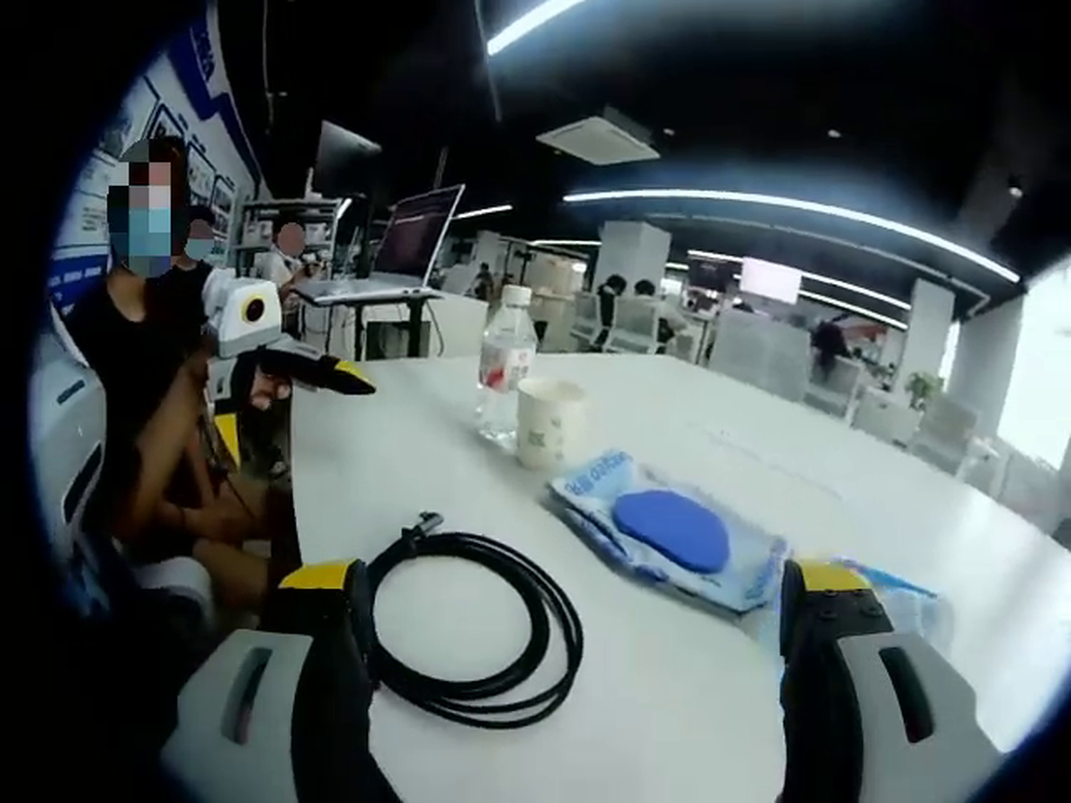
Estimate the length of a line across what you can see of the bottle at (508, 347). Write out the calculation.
True span ≈ 17.9 cm
Edge pixels: (486, 438), (523, 286)
Span in the image = √((523 - 486)² + (438 - 286)²) = 156 px
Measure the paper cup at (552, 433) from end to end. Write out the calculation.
True span ≈ 9.4 cm
Edge pixels: (552, 380), (552, 469)
Span in the image = 469 - 380 = 89 px
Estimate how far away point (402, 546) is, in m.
0.21
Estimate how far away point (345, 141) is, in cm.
100.1
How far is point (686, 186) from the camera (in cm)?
370.9
